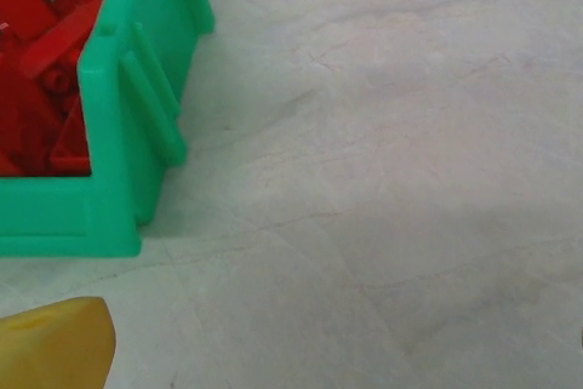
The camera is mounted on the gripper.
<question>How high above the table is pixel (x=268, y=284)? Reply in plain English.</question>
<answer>Relative to the table, the height of pixel (x=268, y=284) is 0.0 centimetres.</answer>
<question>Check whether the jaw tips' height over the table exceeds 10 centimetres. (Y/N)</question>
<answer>N.</answer>
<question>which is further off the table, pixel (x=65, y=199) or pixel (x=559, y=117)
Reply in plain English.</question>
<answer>The one that's higher is pixel (x=65, y=199).</answer>
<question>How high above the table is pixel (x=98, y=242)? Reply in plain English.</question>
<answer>Measured up from the table, pixel (x=98, y=242) is at 3.2 centimetres.</answer>
